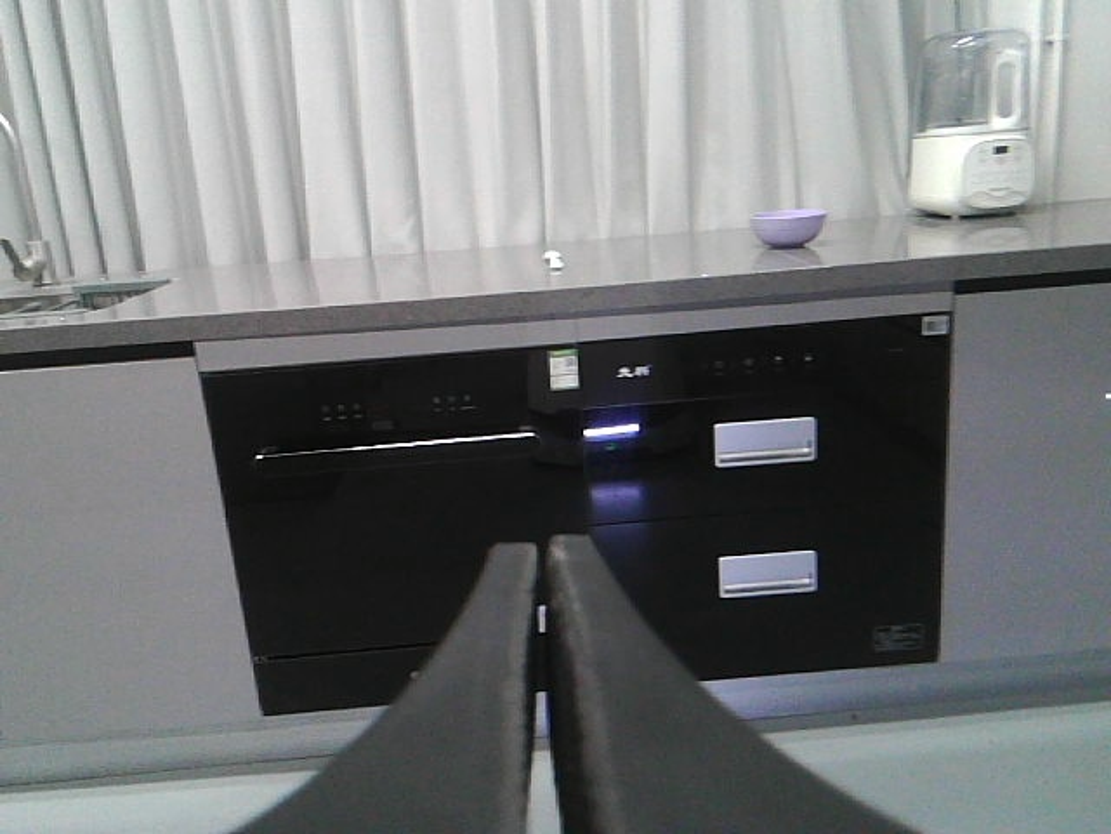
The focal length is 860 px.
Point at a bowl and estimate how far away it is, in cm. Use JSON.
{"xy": [792, 226], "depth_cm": 148.6}
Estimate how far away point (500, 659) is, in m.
0.085
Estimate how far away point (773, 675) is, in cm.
151.4
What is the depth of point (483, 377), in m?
1.347
